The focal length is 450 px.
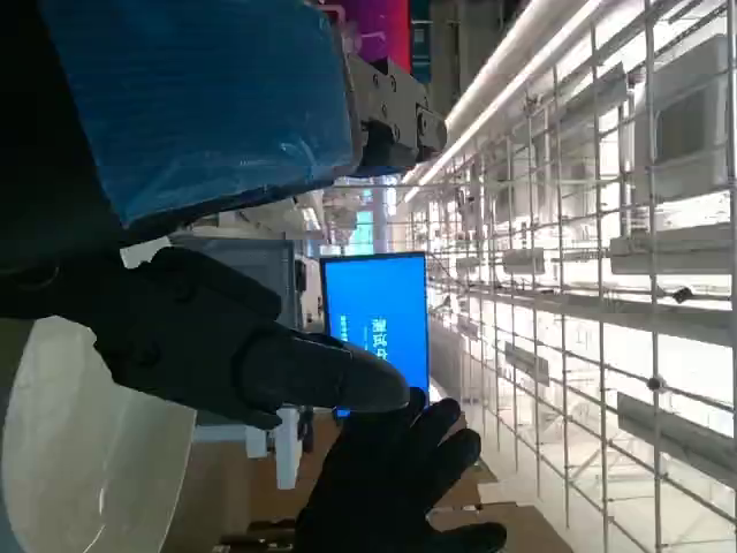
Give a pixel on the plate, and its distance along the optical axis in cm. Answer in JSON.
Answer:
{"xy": [86, 462], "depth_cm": 31.5}

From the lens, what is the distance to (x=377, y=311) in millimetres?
1472

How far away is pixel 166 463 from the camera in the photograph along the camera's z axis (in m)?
0.385

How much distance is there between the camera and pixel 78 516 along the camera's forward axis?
0.299 m

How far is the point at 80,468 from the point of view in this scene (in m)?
0.305

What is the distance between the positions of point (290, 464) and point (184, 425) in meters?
0.908

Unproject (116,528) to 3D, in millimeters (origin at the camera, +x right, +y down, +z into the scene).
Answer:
(-184, 183, 330)

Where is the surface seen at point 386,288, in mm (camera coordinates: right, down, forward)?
(63, 29, 1468)

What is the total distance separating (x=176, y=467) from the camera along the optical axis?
0.385 metres

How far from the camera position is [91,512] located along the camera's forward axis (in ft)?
1.037

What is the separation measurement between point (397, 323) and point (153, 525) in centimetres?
117.1

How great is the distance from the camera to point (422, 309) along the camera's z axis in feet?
4.892

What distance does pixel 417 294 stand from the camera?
1.484m
